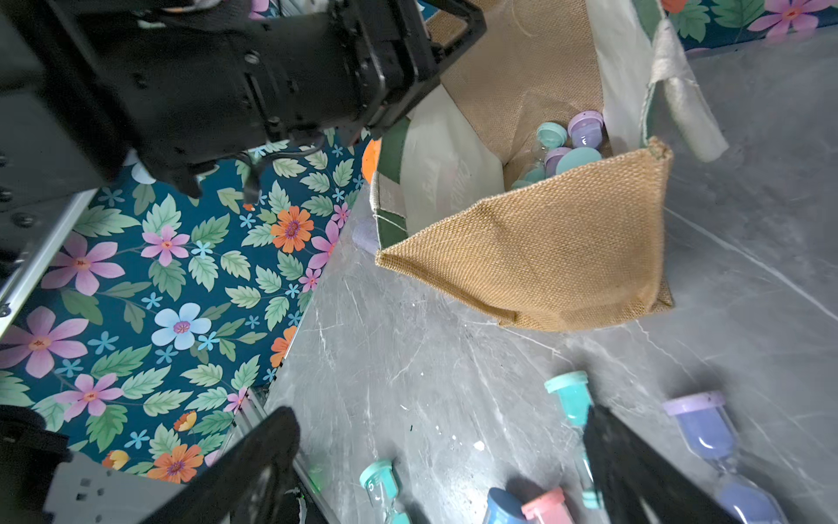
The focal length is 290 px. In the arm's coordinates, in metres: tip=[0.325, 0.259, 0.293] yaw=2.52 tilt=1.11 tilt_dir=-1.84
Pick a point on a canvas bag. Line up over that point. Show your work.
Canvas bag: pixel (548, 255)
Going straight down, the gripper lands at: (593, 438)
Error right in the image: about 0.025 m, ignoring height (the point only appears left of the landing spot because of the viewpoint)
Error up in the image: about 0.105 m
Image right, in the arm's axes = (cos(yaw), sin(yaw)) = (cos(2.52), sin(2.52)) = (-0.813, 0.582)
Image up, in the arm's axes = (-sin(yaw), cos(yaw)) = (-0.582, -0.813)
Move = error right * image right + error up * image up = 0.025 * (-0.813, 0.582) + 0.105 * (-0.582, -0.813) = (-0.081, -0.071) m
New position = tip + move = (0.325, 0.259) + (-0.081, -0.071) = (0.244, 0.188) m
Distance to move = sqrt((-0.081)^2 + (-0.071)^2) = 0.108 m
Lined up before moving (within 0.02 m)? 0.108 >= 0.02, so no
